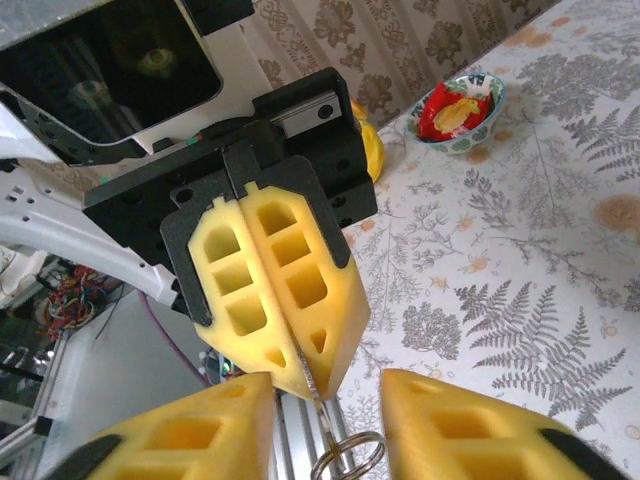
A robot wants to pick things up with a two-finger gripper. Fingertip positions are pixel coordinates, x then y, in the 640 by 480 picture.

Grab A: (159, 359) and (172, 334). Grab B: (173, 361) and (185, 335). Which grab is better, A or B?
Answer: B

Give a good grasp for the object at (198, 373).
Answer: [[172, 369], [194, 345]]

